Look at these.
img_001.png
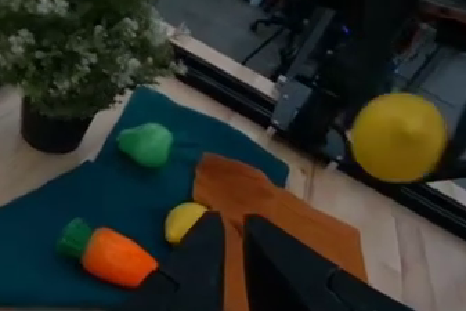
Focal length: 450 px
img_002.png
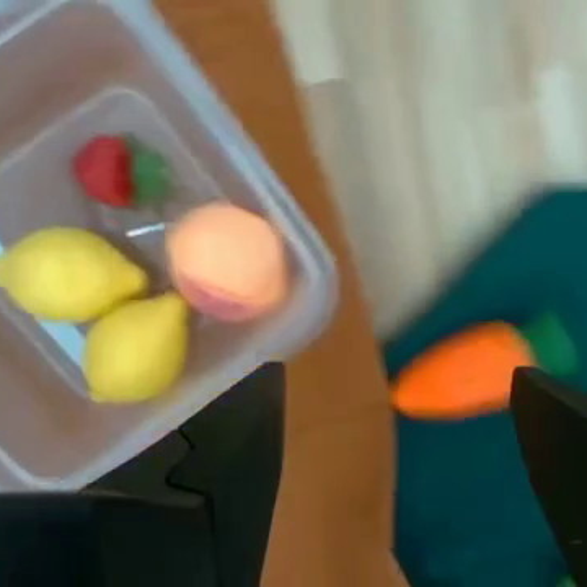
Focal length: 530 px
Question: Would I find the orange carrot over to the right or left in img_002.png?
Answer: right

